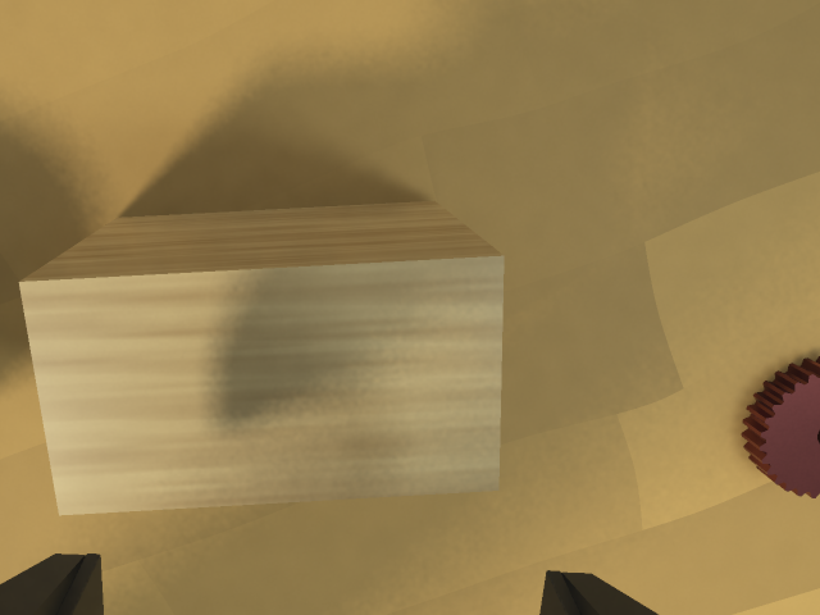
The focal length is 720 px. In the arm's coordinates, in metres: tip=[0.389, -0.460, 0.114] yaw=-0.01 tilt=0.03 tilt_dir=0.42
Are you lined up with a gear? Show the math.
Gear: pixel (797, 423)
Going straight down, the gripper lands at: (317, 485)
Error right in the picture: about 0.150 m
Error up in the picture: about -0.012 m, after correcting for the viewing angle (in raw pixels, the point is above the landing spot)
Picture right, in the arm's axes = (cos(yaw), sin(yaw)) = (cos(-0.01), sin(-0.01)) = (1.000, -0.010)
Picture up, in the arm's axes = (-sin(yaw), cos(yaw)) = (0.010, 1.000)
Move = error right * picture right + error up * picture up = 0.150 * (1.000, -0.010) + (-0.012) * (0.010, 1.000) = (0.150, -0.013) m
Goal = tip + move = (0.389, -0.460) + (0.150, -0.013) = (0.539, -0.473) m
Length of the move = sqrt(0.150^2 + (-0.013)^2) = 0.151 m
Lined up (within 0.02 m)? 0.151 >= 0.02, so no
